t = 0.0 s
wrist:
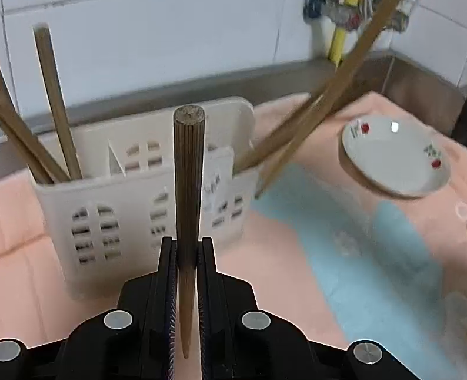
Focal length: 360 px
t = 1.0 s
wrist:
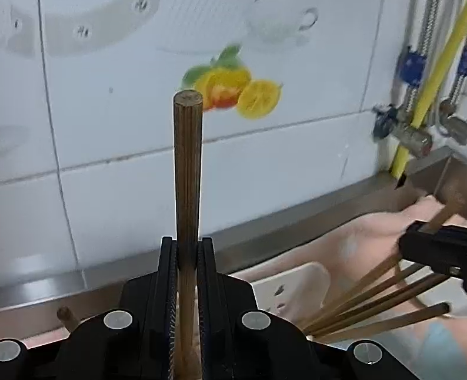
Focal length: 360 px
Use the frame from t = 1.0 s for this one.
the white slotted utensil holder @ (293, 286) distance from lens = 322mm.
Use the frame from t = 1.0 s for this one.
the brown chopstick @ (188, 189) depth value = 101mm.
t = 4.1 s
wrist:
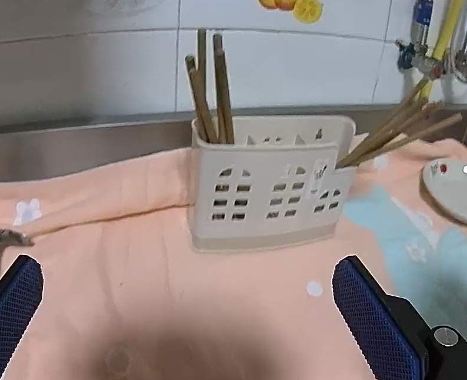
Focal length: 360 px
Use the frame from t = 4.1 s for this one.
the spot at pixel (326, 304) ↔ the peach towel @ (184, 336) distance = 156mm.
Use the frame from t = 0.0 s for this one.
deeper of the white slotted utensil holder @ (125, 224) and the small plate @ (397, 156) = The small plate.
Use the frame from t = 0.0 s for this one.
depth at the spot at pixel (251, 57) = 444mm.
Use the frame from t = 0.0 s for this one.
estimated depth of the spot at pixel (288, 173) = 490mm.
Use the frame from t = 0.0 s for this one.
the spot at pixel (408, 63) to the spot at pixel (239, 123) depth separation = 264mm.
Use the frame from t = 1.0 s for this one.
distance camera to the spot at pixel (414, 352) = 393mm.
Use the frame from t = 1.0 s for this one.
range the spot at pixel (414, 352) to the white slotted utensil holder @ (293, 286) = 230mm.
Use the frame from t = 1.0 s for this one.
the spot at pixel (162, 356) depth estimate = 75mm.
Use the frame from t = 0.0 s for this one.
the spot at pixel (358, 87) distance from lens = 594mm.
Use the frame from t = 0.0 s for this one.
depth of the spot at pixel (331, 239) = 413mm.
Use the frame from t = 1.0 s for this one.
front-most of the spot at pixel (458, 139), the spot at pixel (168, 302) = The spot at pixel (168, 302).
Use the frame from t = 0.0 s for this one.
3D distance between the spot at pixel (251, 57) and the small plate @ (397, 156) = 286mm.
